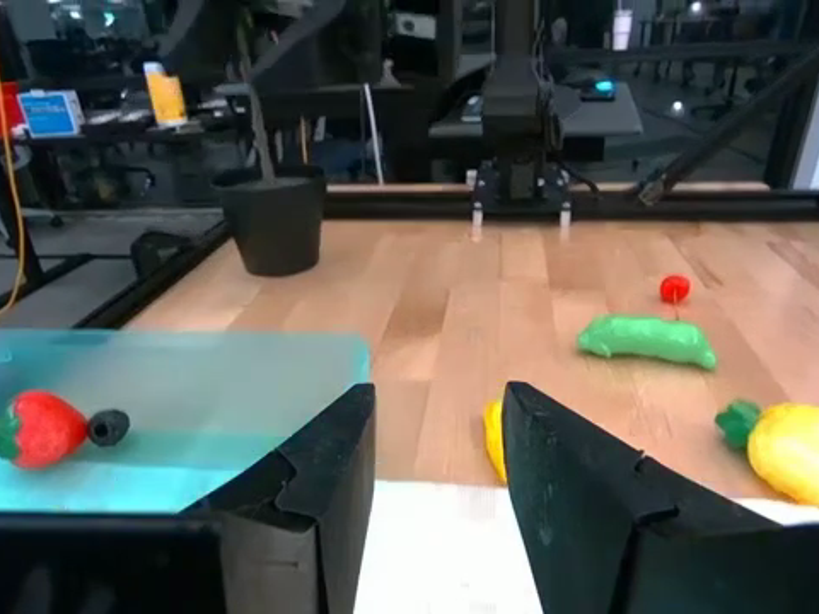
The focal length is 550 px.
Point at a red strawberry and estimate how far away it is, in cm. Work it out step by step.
Position in the image: (40, 432)
Endpoints: (11, 409), (65, 456)
Size in pixels = sqrt((65 - 11)^2 + (456 - 409)^2) = 72 px
True size: about 4.0 cm
Distance from the camera = focal length * true size / size in pixels = 550 * 4.0 / 72 = 30.6 cm
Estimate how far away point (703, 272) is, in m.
0.547
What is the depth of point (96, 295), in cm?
271.2
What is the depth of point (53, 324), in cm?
244.5
